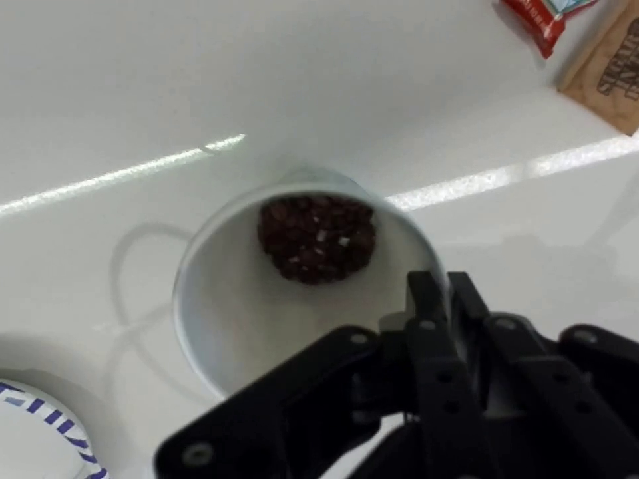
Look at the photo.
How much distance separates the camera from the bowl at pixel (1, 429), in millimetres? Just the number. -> 323
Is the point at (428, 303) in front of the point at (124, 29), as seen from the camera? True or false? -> True.
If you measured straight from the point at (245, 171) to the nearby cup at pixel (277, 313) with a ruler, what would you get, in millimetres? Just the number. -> 82
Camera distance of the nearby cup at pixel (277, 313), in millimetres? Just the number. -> 214
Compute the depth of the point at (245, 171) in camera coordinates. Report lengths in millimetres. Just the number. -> 256
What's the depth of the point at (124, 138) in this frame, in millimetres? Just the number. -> 253
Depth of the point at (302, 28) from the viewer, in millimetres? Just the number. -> 229
